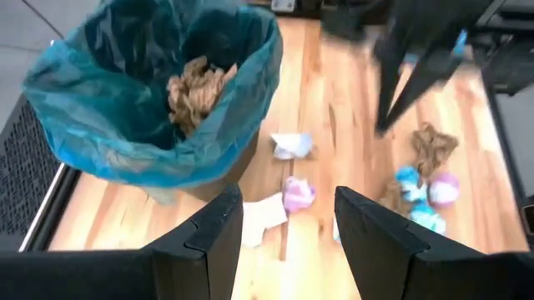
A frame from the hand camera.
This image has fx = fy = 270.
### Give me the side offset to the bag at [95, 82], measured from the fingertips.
19.4 cm left

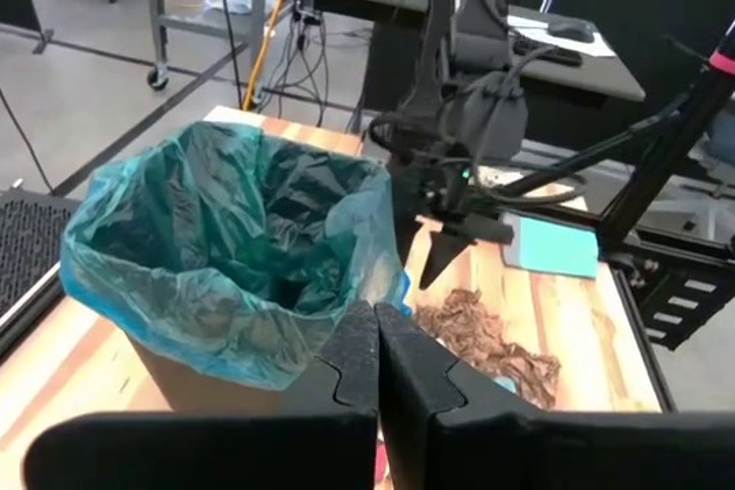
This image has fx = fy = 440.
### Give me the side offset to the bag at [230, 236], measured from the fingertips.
10.9 cm left

